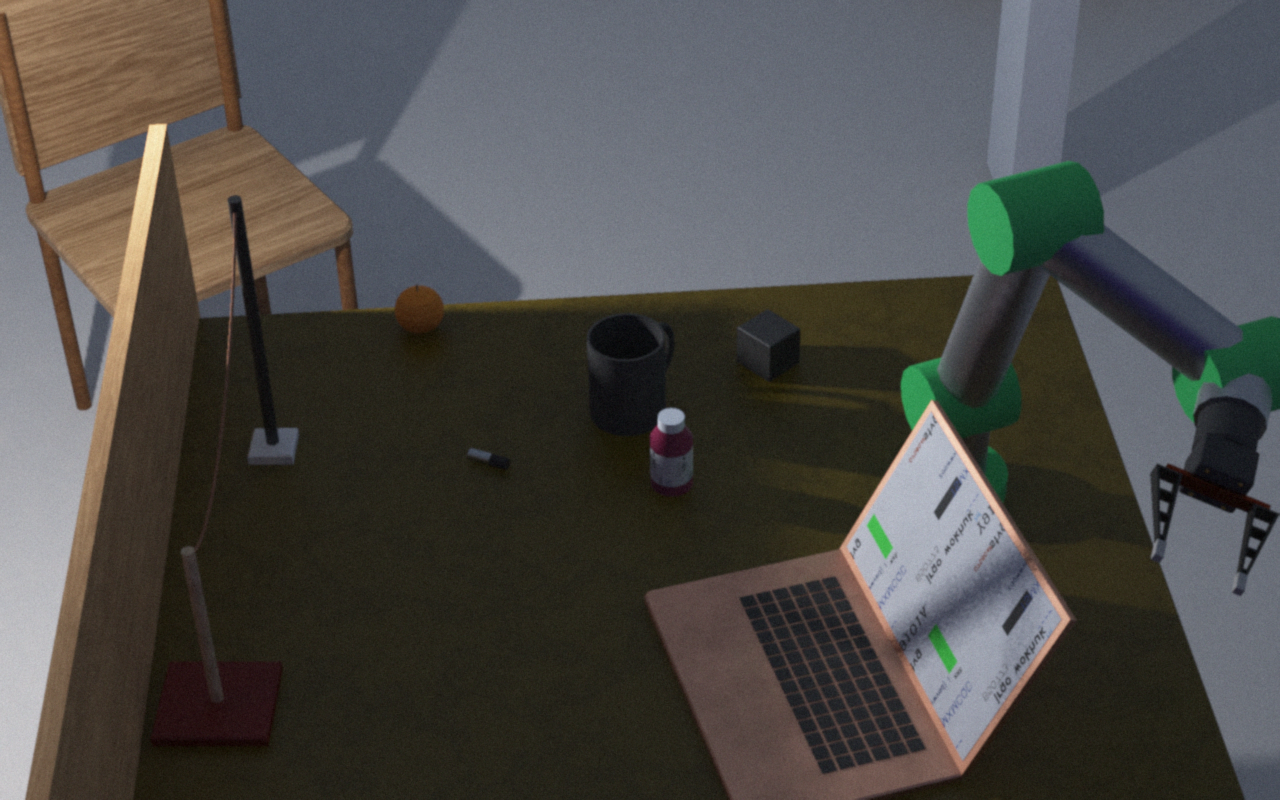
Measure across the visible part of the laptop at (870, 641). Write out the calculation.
Real span ≈ 38.4 cm
Endpoints: (708, 751), (1023, 538)
Apparent span = √((1023 − 708)² + (751 − 538)²) = 380 px
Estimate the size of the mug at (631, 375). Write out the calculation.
Real span ≈ 14.4 cm
Endpoints: (631, 314), (631, 435)
Apparent span = 435 − 314 = 121 px
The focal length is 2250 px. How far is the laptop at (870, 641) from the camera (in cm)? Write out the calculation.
Depth = focal length × real span ÷ apparent span = 2250 × 38.4 ÷ 380 = 227.4 cm
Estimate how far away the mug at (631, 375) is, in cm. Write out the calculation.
Depth = focal length × real span ÷ apparent span = 2250 × 14.4 ÷ 121 = 267.8 cm
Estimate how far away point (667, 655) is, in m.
2.386
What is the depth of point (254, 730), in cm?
229.9
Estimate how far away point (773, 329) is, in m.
2.739
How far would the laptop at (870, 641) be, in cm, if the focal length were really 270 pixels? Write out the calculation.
Depth = focal length × real span ÷ apparent span = 270 × 38.4 ÷ 380 = 27.3 cm
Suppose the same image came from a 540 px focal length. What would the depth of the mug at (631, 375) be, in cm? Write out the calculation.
Depth = focal length × real span ÷ apparent span = 540 × 14.4 ÷ 121 = 64.3 cm
